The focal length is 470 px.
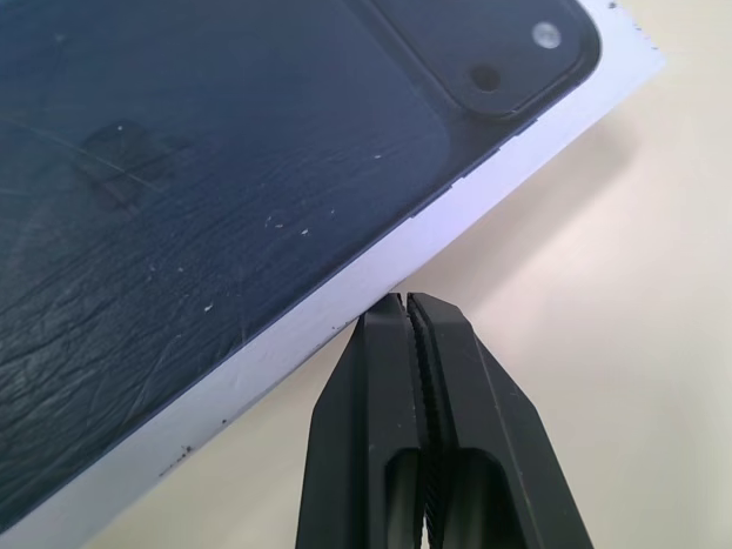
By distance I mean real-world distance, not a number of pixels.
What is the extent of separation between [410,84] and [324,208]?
0.035m

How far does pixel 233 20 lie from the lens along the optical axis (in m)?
0.098

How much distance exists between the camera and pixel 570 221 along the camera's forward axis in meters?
0.146

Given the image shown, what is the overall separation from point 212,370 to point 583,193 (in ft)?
0.409

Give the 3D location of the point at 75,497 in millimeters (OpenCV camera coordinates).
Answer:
(-47, 36, 74)

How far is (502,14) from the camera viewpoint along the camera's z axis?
10.6 cm

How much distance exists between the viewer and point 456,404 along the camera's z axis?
63 mm

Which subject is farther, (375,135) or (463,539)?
(375,135)

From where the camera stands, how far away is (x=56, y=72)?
0.090m

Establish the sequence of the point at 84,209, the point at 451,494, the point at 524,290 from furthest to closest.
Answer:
the point at 524,290
the point at 84,209
the point at 451,494

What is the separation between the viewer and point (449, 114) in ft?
0.335

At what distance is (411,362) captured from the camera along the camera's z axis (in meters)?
0.076

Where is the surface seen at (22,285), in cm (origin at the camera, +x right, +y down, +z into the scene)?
(-6.3, 0.2, 8.4)

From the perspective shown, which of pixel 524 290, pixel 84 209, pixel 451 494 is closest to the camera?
pixel 451 494

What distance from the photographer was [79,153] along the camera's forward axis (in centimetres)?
8.9

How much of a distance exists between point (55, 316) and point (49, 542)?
0.122 feet

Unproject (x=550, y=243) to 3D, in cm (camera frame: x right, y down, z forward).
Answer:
(5.7, -0.9, 14.4)

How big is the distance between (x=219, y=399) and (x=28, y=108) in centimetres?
6.7

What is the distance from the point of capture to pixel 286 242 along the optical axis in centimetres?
9.2

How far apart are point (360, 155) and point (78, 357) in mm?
66

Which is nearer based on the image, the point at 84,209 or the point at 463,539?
the point at 463,539

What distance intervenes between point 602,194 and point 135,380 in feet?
0.464

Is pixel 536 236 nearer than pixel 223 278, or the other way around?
pixel 223 278
